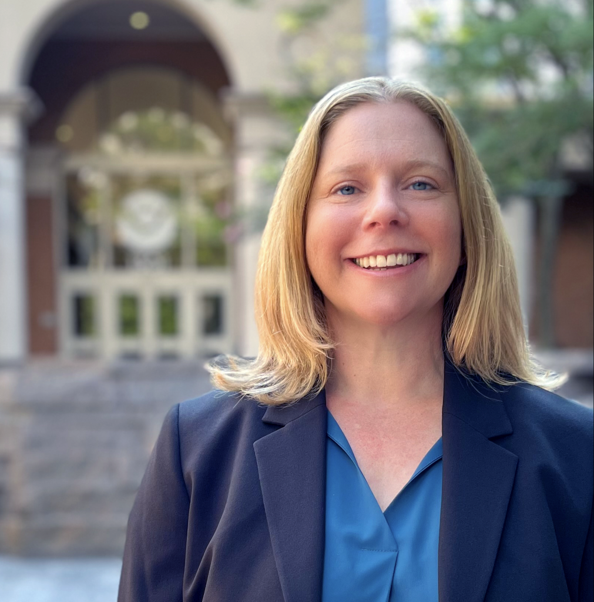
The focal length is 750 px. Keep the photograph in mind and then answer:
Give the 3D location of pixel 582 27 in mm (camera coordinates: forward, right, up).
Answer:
(7816, 2977, 2846)

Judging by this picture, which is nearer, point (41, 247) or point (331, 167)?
point (331, 167)

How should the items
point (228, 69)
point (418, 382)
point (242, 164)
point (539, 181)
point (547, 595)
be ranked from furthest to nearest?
1. point (228, 69)
2. point (242, 164)
3. point (539, 181)
4. point (418, 382)
5. point (547, 595)

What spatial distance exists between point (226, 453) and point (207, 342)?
53.3 ft

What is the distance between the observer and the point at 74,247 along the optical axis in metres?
17.5

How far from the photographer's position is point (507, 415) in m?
1.85

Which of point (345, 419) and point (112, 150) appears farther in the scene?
point (112, 150)

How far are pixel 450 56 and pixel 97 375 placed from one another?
6706 millimetres

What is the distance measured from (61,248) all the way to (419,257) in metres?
16.6

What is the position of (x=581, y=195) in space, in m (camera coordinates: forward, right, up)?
(16.16, 6.13, 2.27)

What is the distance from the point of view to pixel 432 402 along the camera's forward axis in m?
1.91

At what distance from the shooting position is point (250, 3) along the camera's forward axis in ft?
29.1

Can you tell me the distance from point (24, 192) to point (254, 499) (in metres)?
16.1

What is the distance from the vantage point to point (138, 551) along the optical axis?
1.80 meters

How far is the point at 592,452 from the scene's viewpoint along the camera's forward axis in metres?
1.83

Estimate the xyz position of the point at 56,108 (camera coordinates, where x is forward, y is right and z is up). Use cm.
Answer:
(1728, -555, 444)

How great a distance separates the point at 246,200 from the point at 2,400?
16.6 ft

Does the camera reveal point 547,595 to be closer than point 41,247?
Yes

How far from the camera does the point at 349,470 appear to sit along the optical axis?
1.80 meters

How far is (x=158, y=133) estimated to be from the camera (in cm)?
1747

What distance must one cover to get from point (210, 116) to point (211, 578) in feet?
54.6

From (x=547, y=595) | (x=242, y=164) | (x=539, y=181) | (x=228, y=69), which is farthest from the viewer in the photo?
(x=228, y=69)

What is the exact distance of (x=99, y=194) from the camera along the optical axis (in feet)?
57.3
